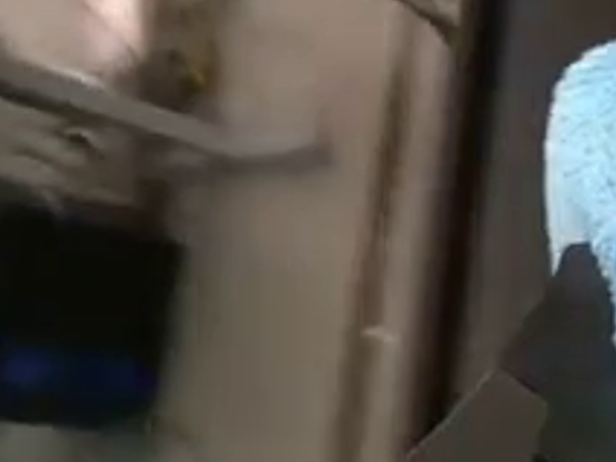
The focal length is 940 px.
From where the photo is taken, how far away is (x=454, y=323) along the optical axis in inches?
23.06

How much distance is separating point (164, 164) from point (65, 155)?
10.33 inches

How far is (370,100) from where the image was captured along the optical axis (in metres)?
2.190

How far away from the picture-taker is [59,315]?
2545mm

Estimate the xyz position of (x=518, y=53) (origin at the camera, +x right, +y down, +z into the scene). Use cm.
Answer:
(13.6, -11.5, 59.5)

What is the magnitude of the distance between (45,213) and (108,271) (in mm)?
214

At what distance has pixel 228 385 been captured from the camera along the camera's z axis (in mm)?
2372

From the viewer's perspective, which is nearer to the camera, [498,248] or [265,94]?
[498,248]

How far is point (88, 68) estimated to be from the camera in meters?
3.100

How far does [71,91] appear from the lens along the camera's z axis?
2307 mm

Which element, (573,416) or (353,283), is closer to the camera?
(573,416)

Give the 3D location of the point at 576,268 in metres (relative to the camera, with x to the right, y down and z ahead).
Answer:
(0.027, 0.004, 0.093)

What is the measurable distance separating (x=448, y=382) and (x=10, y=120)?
2412 mm

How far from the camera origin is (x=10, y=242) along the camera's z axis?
2504 millimetres

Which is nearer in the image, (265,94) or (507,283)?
(507,283)

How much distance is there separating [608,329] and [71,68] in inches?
127.88

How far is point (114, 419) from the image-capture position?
2596 mm

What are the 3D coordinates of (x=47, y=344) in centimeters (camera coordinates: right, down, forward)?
(-60.7, 26.7, 253.0)

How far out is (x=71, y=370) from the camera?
255.3 centimetres

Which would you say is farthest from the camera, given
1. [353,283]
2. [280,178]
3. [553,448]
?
[280,178]

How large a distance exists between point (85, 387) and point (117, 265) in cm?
31.0

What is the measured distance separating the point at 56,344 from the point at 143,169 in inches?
23.43

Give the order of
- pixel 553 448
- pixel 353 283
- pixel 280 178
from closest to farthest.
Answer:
pixel 553 448 < pixel 353 283 < pixel 280 178
